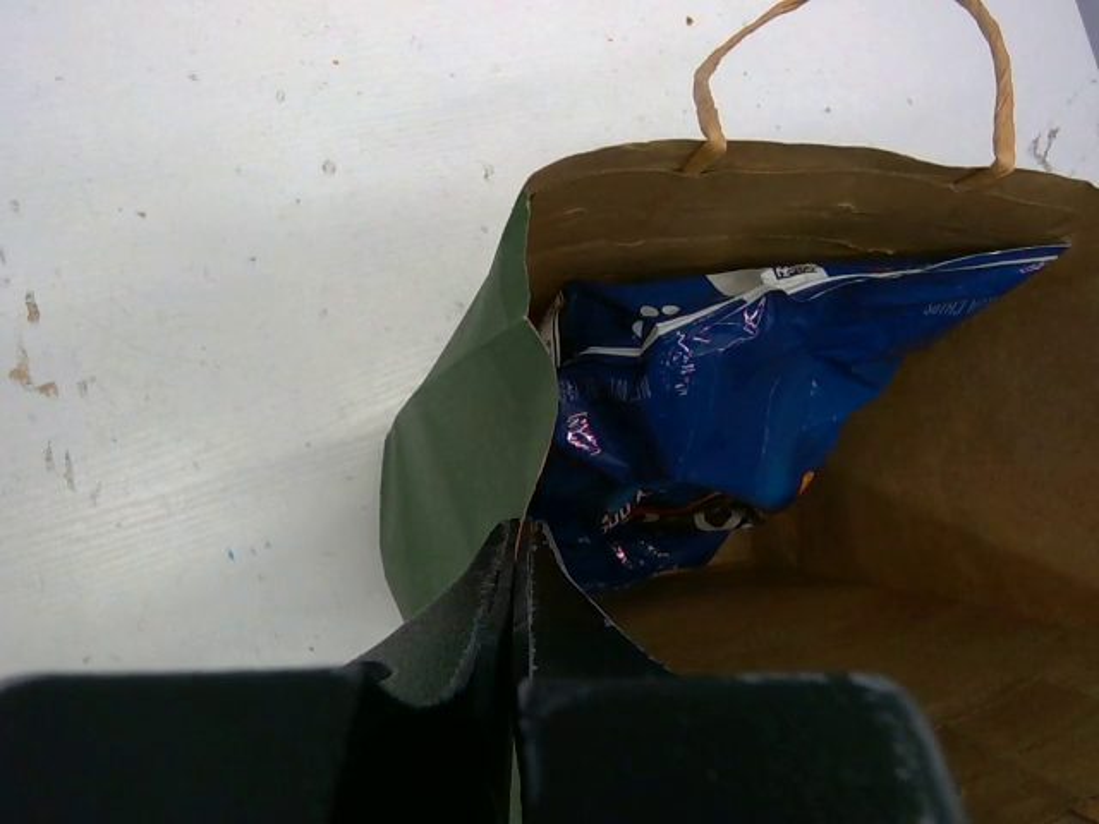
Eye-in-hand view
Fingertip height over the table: 23.2 cm.
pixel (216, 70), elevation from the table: 0.0 cm.
